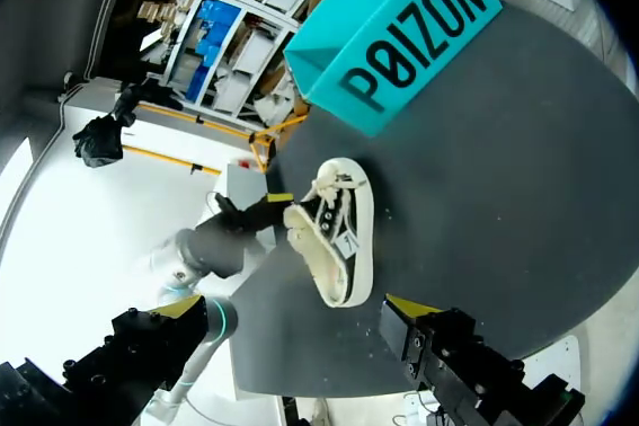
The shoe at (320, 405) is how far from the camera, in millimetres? 1187
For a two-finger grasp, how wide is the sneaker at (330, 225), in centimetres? 13.6
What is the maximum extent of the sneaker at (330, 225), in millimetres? 243
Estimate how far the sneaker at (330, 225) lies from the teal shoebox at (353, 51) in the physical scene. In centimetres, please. 25.9
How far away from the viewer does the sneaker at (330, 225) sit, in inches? 13.7
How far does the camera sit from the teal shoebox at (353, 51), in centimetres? 26.6
